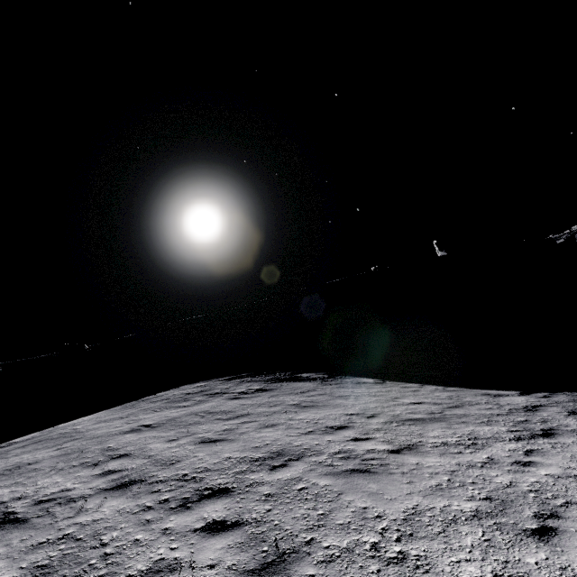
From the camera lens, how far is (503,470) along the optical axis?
16.3 feet

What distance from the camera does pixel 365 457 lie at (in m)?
6.03

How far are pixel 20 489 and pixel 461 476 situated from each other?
9.00 metres

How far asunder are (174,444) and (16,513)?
3.40m

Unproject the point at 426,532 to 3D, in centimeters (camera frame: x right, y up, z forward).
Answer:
(170, -300, 355)

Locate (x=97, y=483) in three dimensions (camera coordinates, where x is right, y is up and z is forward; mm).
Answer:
(-4040, -4136, 6113)

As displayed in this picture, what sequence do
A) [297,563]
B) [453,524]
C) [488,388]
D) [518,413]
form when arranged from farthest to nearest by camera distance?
[488,388] → [518,413] → [453,524] → [297,563]

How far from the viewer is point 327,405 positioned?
11023 millimetres

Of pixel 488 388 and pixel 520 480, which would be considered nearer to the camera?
pixel 520 480

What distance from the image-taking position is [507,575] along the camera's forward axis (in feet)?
9.18

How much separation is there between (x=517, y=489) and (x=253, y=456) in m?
4.86

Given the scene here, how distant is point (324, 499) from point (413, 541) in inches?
58.2

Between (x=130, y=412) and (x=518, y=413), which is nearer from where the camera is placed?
(x=518, y=413)

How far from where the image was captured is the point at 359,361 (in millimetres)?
20609

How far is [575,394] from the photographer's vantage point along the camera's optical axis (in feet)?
31.1

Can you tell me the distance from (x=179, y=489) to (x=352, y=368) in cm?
1467

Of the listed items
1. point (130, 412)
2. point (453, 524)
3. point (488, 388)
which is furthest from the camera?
point (130, 412)

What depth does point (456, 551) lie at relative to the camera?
10.4ft

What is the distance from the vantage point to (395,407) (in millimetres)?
10000

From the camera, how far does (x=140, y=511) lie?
468cm

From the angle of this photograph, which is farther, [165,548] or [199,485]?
[199,485]

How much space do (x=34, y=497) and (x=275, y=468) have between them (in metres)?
4.89

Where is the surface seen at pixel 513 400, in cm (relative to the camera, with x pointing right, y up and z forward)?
(744, -371, 955)
